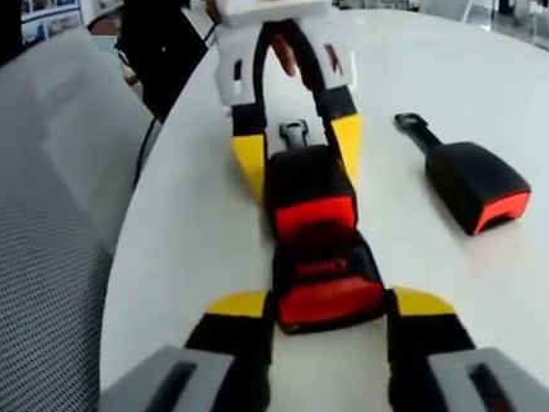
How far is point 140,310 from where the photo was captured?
5.67 inches

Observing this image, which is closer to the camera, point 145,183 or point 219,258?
point 219,258

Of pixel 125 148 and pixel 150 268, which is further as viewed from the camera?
pixel 125 148

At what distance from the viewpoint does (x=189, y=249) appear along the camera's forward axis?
0.17 meters

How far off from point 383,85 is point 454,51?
0.32m

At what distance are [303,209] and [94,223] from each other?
0.19m

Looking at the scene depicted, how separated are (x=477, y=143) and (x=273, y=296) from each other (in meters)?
0.22

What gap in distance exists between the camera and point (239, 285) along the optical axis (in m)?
0.15

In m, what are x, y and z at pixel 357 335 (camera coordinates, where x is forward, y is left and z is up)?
(0.113, -0.037, -0.063)

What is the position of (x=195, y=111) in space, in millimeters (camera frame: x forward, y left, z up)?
(351, 116, 129)

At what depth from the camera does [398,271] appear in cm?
13.1

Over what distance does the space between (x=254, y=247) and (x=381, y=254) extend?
76mm

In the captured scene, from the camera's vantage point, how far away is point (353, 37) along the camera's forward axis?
576 millimetres

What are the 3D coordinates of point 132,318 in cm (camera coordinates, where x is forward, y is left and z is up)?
(14.1, 9.1, -7.2)

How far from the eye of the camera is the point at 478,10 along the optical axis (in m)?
3.06

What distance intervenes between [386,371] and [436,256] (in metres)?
0.07

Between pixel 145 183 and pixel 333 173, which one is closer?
pixel 333 173

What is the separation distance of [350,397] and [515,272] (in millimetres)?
114

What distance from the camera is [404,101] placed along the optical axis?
269mm

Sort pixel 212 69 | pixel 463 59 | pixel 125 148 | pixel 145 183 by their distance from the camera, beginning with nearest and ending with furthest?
1. pixel 145 183
2. pixel 125 148
3. pixel 463 59
4. pixel 212 69

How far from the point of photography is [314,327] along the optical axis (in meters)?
0.11

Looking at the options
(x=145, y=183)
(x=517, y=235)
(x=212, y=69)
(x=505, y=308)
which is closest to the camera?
(x=505, y=308)

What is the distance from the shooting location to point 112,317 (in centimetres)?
14.2
